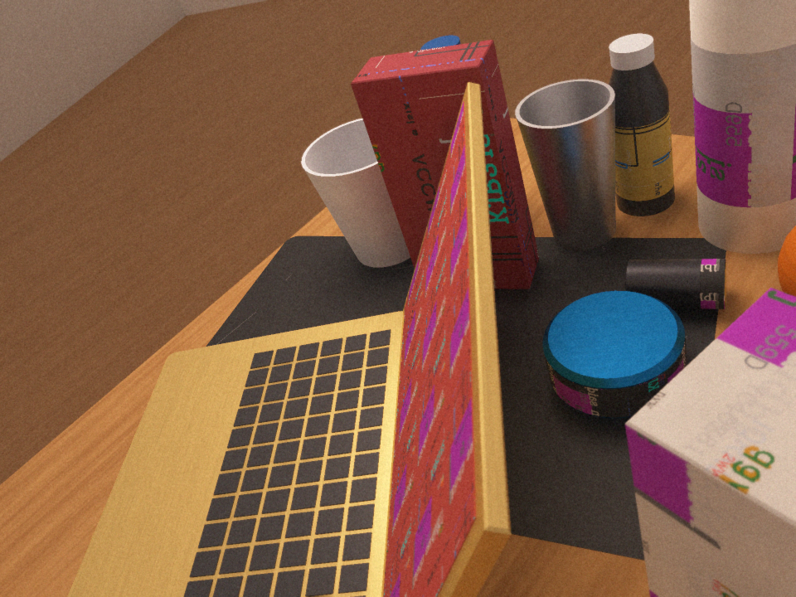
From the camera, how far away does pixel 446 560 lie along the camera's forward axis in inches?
9.94

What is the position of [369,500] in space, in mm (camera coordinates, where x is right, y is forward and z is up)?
(-17, 440, -120)

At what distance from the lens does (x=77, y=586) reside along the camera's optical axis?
0.454m

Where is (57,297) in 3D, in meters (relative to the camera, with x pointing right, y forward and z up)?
(-1.027, 2.236, 0.004)

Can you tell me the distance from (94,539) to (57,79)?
144.01 inches

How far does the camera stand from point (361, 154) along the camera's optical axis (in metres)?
0.648

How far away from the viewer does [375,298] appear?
0.608 meters

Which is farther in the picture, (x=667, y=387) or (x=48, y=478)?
(x=48, y=478)

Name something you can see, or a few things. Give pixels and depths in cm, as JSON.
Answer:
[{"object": "box", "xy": [420, 138], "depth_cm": 50.1}]

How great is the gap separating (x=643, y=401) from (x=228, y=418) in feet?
0.928

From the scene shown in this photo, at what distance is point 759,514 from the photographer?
0.175m

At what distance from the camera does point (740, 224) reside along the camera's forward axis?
51.2cm

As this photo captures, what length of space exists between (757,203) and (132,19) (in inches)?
164.04

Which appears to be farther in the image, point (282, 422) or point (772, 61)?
point (282, 422)

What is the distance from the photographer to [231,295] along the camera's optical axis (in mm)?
673

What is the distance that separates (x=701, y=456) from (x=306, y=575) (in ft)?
0.936

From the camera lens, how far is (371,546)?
0.416 meters

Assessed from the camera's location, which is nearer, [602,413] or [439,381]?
[439,381]
